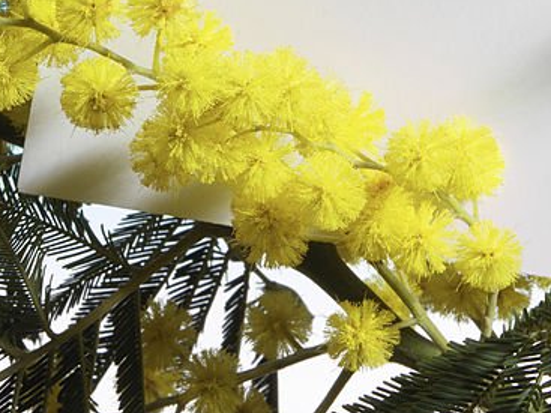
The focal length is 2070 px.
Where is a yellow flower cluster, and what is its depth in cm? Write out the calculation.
Position in the image: (299, 152)
Endpoints: (81, 65), (518, 256)
Size in pixels = sqrt((518 - 81)^2 + (256 - 65)^2) = 477 px
Real size: about 7.2 cm
Depth = focal length * real size / size in pixels = 2070 * 7.2 / 477 = 31.2 cm
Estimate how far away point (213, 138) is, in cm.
30.8
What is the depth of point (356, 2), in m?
0.335
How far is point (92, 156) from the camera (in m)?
0.334
